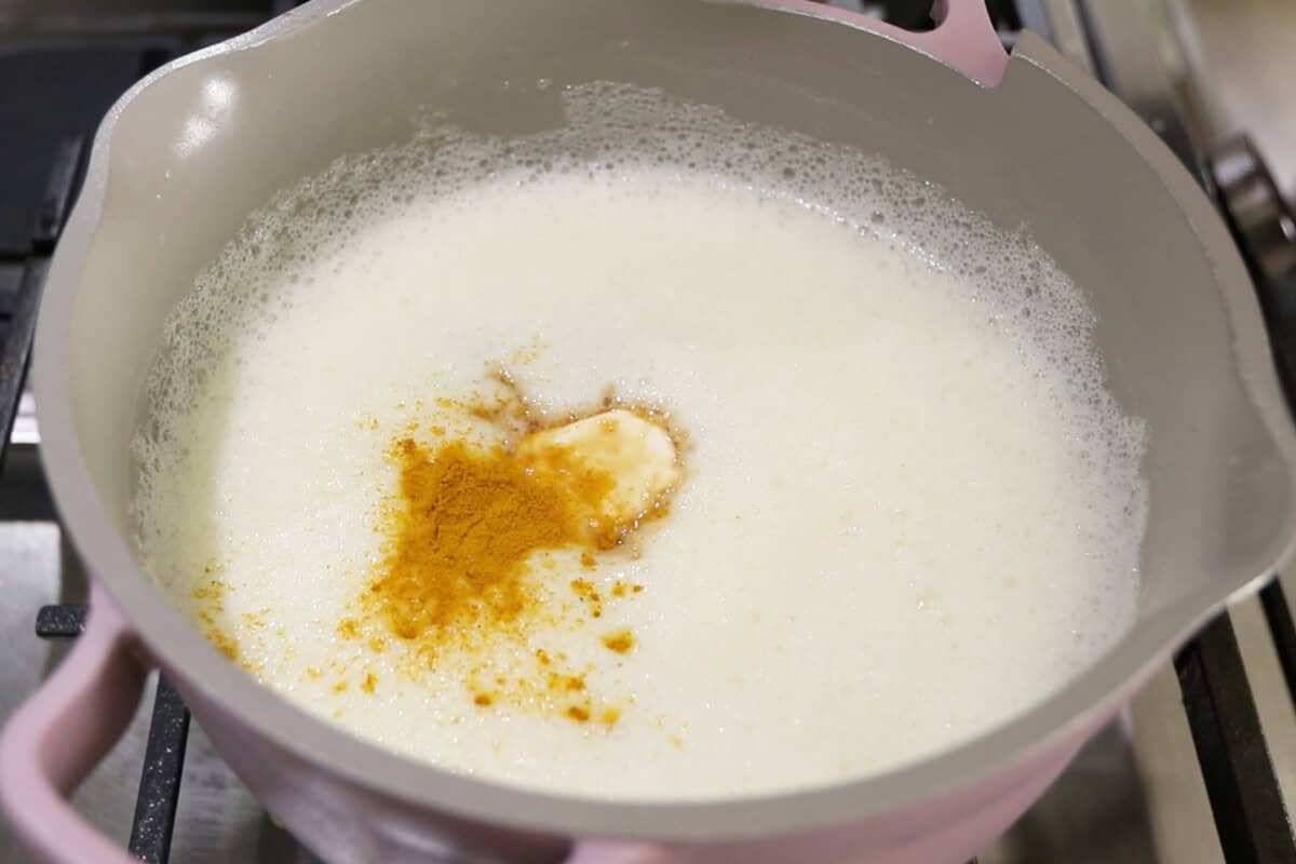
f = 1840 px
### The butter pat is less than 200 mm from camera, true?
no

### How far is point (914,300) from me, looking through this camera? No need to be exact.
about 424 mm

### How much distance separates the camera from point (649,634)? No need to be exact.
about 359 mm

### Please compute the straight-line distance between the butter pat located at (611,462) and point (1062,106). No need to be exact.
about 118 mm

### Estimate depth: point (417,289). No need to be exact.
about 422 mm

